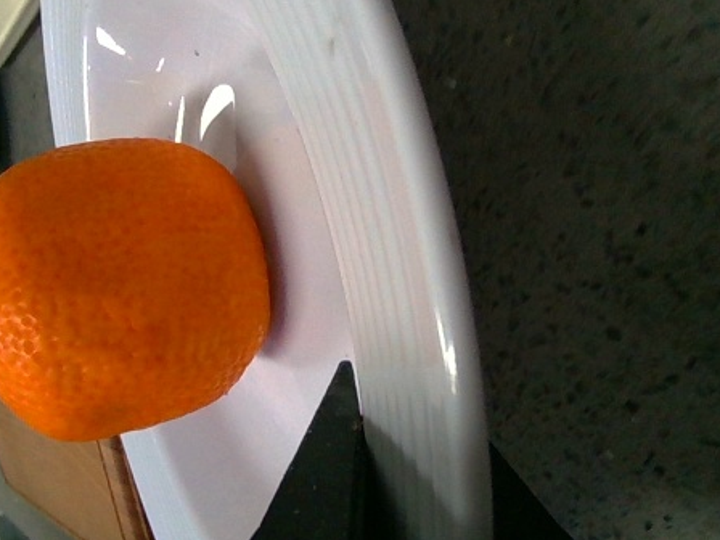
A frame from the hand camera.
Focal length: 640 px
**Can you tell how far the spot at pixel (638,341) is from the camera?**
Roughly 0.115 metres.

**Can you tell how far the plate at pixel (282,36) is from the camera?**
Roughly 0.073 metres.

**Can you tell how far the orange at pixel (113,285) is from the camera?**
Roughly 0.122 metres.

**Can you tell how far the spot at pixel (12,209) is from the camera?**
Roughly 0.122 metres.

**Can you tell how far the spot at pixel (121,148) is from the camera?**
Roughly 0.139 metres.

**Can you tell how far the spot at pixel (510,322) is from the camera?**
Roughly 0.134 metres.

